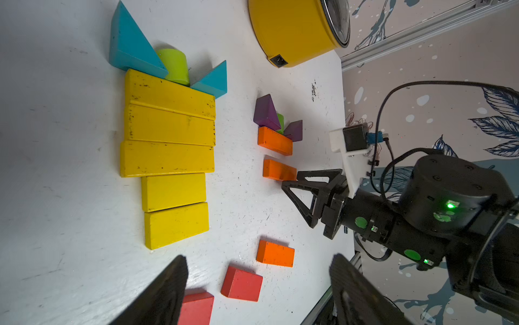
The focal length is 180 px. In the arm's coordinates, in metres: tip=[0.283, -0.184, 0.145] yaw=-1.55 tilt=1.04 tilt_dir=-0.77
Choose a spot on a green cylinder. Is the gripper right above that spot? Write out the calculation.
Green cylinder: at (175, 66)
Going straight down, the gripper lands at: (161, 233)
Error right in the image: about -0.004 m
Error up in the image: about 0.156 m
Image right, in the arm's axes = (cos(yaw), sin(yaw)) = (cos(-1.55), sin(-1.55)) = (0.021, -1.000)
Image up, in the arm's axes = (-sin(yaw), cos(yaw)) = (1.000, 0.021)
Move = error right * image right + error up * image up = -0.004 * (0.021, -1.000) + 0.156 * (1.000, 0.021) = (0.156, 0.007) m
Goal = tip + move = (0.283, -0.184) + (0.156, 0.007) = (0.439, -0.177) m
Length of the move = sqrt(0.156^2 + 0.007^2) = 0.156 m
Lined up (within 0.02 m)? 0.156 >= 0.02, so no
